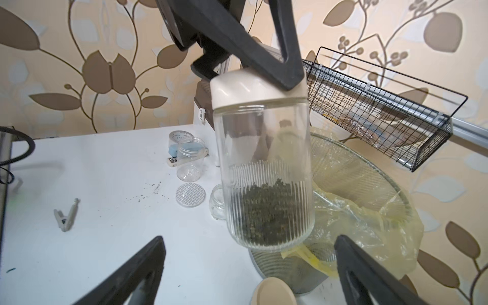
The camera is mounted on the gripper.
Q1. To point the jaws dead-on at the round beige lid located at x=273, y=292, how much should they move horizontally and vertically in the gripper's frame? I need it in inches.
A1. 1.8 in to the right, then 11.0 in down

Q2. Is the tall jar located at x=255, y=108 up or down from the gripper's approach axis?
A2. up

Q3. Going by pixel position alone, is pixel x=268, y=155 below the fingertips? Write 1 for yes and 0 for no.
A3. 0

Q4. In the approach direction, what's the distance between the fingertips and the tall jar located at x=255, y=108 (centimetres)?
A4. around 4.1 cm

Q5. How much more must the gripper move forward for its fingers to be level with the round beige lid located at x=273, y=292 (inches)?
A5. around 4.4 in

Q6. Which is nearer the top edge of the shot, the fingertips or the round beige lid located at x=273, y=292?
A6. the fingertips

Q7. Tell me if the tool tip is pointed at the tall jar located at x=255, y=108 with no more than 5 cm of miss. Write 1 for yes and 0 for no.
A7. 0

